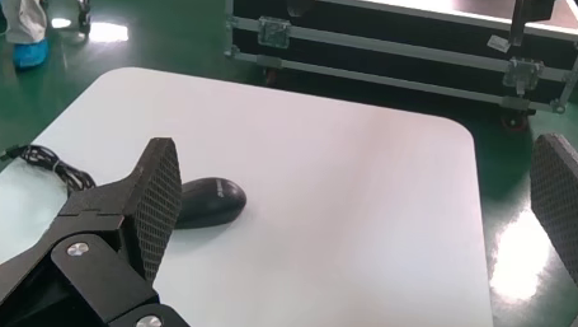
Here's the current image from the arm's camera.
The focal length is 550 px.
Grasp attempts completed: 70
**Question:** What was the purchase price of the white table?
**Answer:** The photo cannot show that.

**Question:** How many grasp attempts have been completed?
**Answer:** A total of 70 grasp attempts have been completed.

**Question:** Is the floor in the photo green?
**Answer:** Yes, the floor is green.

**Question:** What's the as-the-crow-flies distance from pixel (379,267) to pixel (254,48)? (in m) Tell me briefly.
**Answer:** I'd say 1.53 m.

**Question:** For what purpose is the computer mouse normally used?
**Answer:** It is normally used to move a pointer and select items on a computer screen.

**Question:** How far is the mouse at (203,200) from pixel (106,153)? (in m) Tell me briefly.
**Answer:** 0.18 m

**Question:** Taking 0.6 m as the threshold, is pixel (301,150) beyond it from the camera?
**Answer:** yes

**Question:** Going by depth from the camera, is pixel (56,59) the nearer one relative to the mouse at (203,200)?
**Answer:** no

